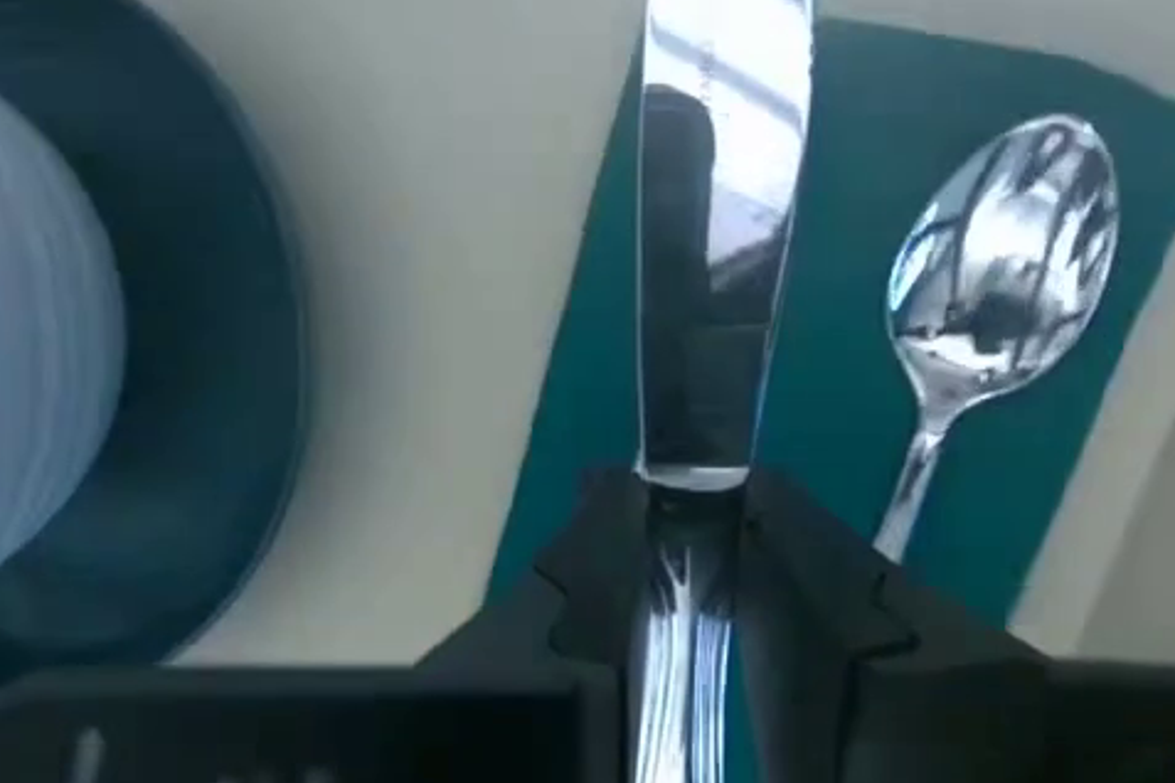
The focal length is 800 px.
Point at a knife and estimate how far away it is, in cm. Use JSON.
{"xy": [722, 163], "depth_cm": 9.3}
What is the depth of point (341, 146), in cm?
21.3
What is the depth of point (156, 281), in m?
0.213
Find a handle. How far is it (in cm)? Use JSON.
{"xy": [690, 488], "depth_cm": 9.9}
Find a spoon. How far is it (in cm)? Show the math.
Position in the image: (1001, 259)
Edges: (893, 264), (1035, 379)
Size in pixels = sqrt((1035 - 893)^2 + (379 - 264)^2) = 183 px
True size ≈ 4.1 cm
Distance = focal length * true size / size in pixels = 800 * 4.1 / 183 = 17.9 cm
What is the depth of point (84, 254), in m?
0.183
